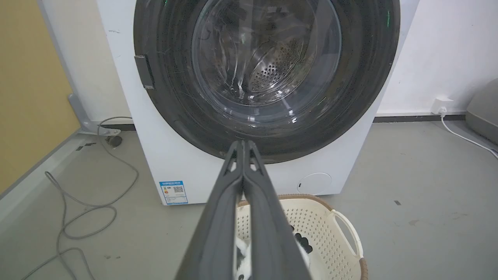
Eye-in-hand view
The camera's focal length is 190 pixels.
For the small printed label near (173,189) to get to the wall socket near (443,101), it must be dragged across the image to the right.
The move from the small printed label near (173,189) to the washing machine near (263,71) in camera left/right, up/down and forward/back is 0.267m to the right, 0.323m up and 0.136m back.
Pushing the washing machine near (263,71) to the wall socket near (443,101) moves it, in depth from the camera, farther
the on-screen vertical direction for getting the small printed label near (173,189) to the wall socket near (443,101) is up
